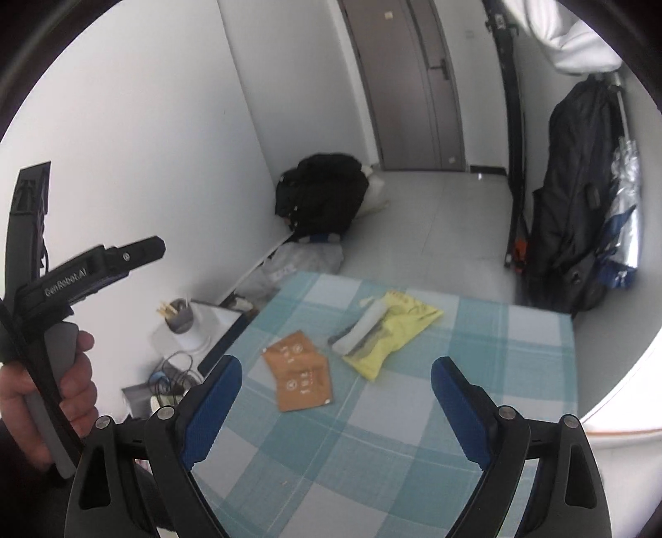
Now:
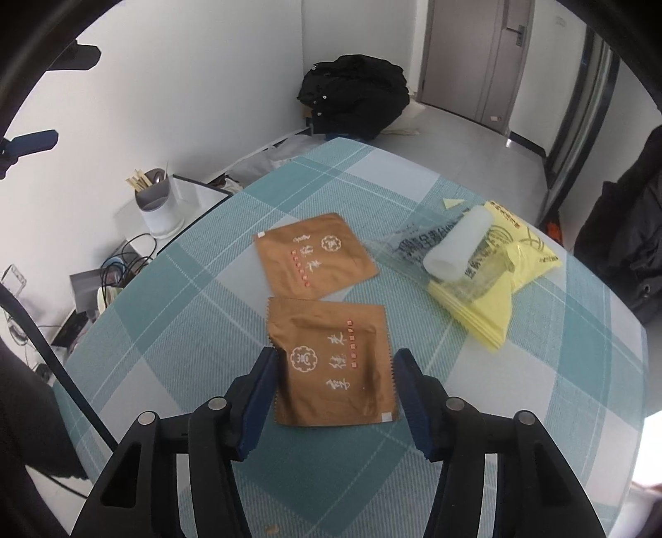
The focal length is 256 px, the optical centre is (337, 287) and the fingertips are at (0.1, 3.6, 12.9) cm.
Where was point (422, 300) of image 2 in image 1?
[344, 365]
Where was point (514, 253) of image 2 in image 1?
[392, 324]
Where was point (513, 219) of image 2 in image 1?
[404, 297]
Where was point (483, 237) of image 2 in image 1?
[380, 318]
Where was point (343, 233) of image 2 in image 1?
[303, 341]
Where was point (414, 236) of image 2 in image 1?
[336, 334]
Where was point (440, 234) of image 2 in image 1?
[351, 328]
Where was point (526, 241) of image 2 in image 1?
[413, 309]
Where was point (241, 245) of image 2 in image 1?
[255, 358]
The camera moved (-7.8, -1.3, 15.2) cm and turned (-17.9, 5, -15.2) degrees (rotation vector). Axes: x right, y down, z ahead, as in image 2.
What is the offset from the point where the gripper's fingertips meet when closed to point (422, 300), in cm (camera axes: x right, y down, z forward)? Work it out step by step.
In image 1: (344, 365)
Lens distortion: small
With the camera's turn undone = (344, 365) rotated by (17.9, -5, 15.2) degrees = (312, 280)
Shift in x = 312 - 422 = -110 px
Pixels from centre = 312 - 337 = -25 px
Depth = (focal length × move right - pixels from centre × move ahead) / shift = (256 × (-7.8) - (-25) × 15.2) / (-110) = (-1996.8 - (-380)) / (-110) = -1616.8 / (-110) = 14.7 cm
Right of the camera ≈ 5.1 cm
Down from the camera ≈ 0.8 cm
Offset = (right, down, depth) - fingertips = (5.1, 0.8, 14.7) - (0.1, 3.6, 12.9) = (5.0, -2.8, 1.8) cm
Between the fingers? no
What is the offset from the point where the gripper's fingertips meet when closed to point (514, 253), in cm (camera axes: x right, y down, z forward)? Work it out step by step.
In image 1: (392, 324)
Lens distortion: too large to triangulate
Estimated depth ≈ 13.5 cm
Right of the camera ≈ 11.4 cm
Down from the camera ≈ -2.2 cm
Offset = (right, down, depth) - fingertips = (11.4, -2.2, 13.5) - (0.1, 3.6, 12.9) = (11.3, -5.8, 0.6) cm
Between the fingers? no
